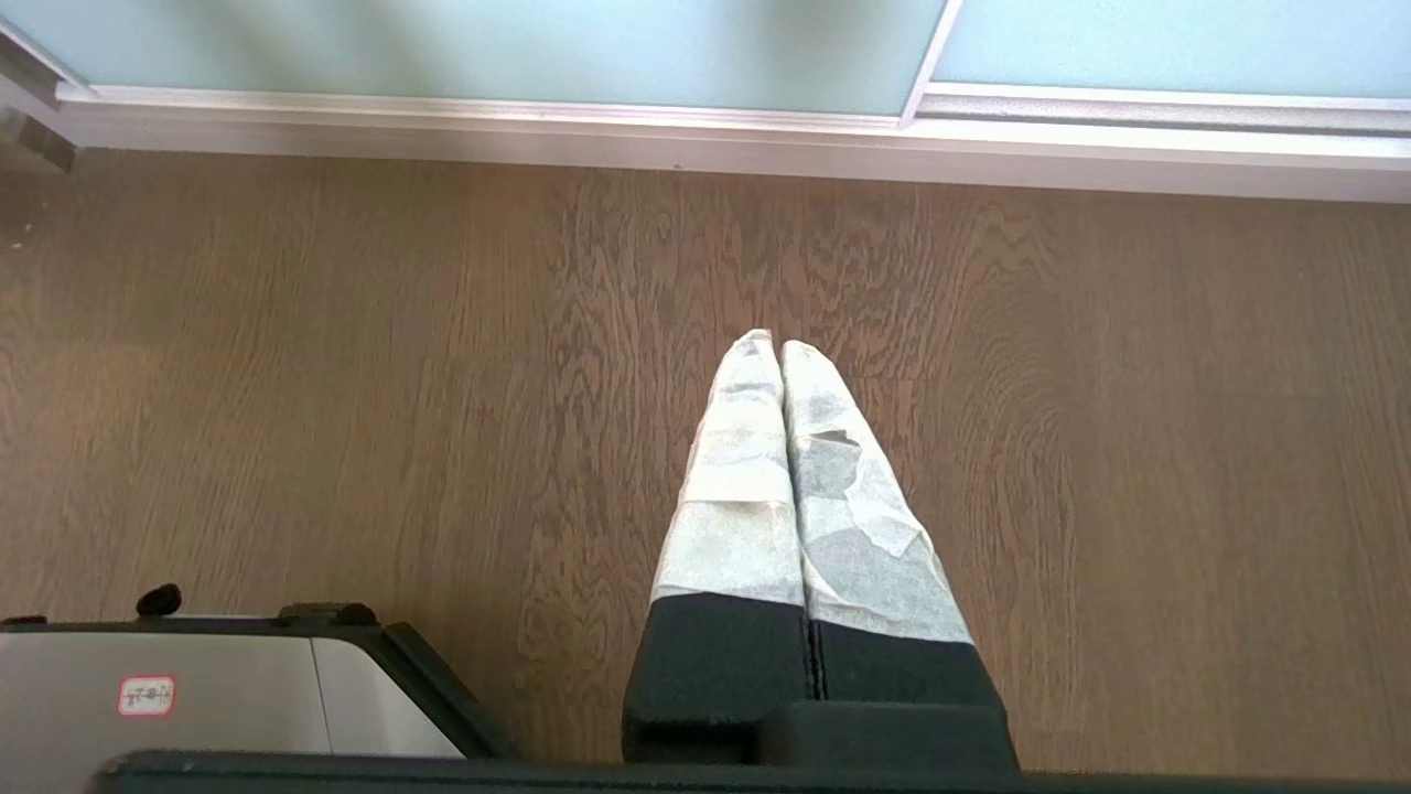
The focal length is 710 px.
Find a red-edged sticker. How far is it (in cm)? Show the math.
Position in the image: (149, 690)
Edge pixels: (118, 696), (174, 696)
Span in pixels = 174 − 118 = 56 px
Actual span ≈ 3.3 cm
Distance = focal length × actual span / span in pixels = 710 × 3.3 / 56 = 41.8 cm
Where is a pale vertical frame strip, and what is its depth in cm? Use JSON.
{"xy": [933, 47], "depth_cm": 58.8}
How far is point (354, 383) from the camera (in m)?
0.720
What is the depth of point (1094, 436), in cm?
71.0
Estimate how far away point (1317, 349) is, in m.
0.730
